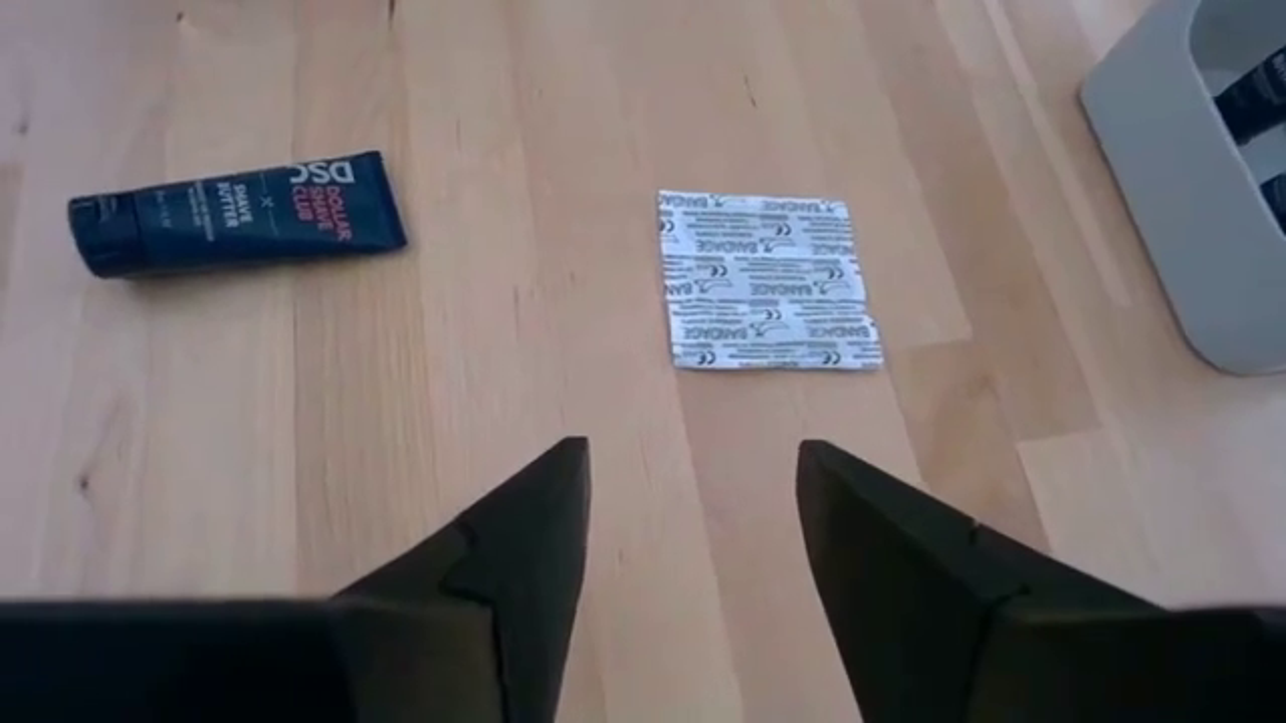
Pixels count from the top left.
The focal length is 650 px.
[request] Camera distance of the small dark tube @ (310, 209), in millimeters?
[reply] 246 mm.
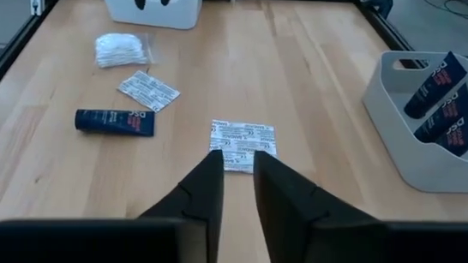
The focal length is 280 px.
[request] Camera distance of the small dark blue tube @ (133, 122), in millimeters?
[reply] 383 mm.
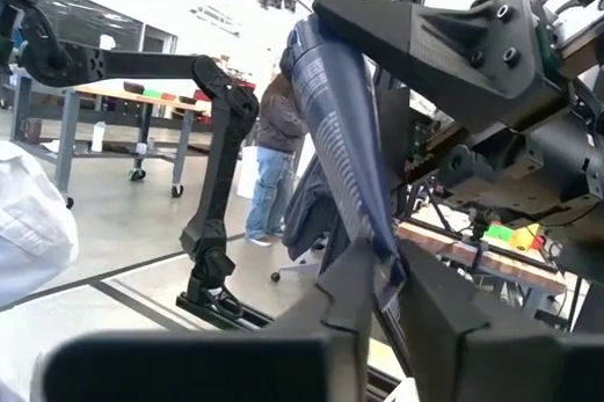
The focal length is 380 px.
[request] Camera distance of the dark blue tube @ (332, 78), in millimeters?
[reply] 133 mm.
